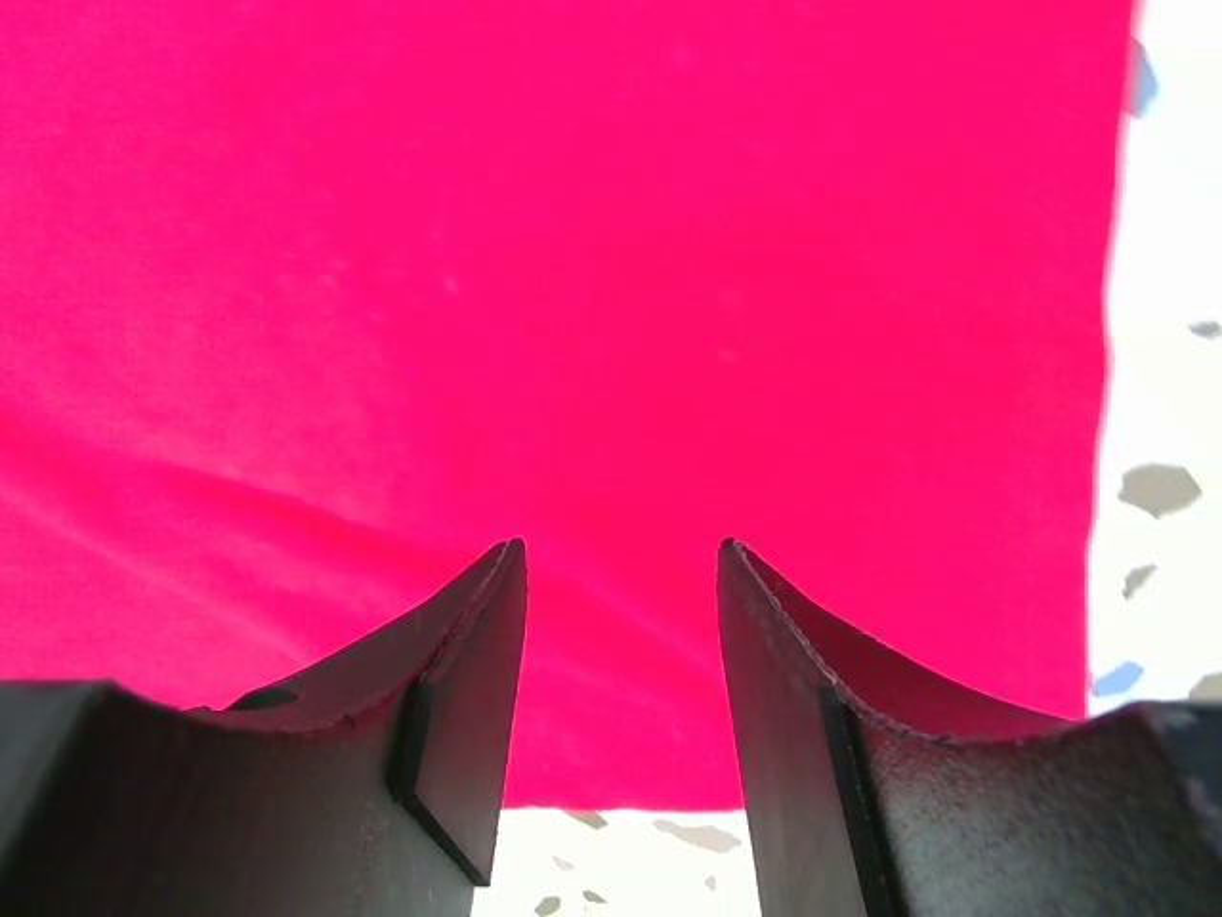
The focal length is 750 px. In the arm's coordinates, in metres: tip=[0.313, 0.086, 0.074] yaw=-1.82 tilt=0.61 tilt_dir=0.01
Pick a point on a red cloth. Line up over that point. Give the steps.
Red cloth: pixel (384, 287)
Where the gripper would land: (660, 471)
Gap right in the image ~ -0.075 m
Gap up in the image ~ 0.049 m
Image right, in the arm's axes = (cos(yaw), sin(yaw)) = (cos(-1.82), sin(-1.82)) = (-0.247, -0.969)
Image up, in the arm's axes = (-sin(yaw), cos(yaw)) = (0.969, -0.247)
Move = gap right * image right + gap up * image up = -0.075 * (-0.247, -0.969) + 0.049 * (0.969, -0.247) = (0.066, 0.061) m
Target = tip + move = (0.313, 0.086) + (0.066, 0.061) = (0.379, 0.147) m
Distance to move = sqrt(0.066**2 + 0.061**2) = 0.090 m
Already lined up (within 0.02 m)? 0.090 >= 0.02, so no
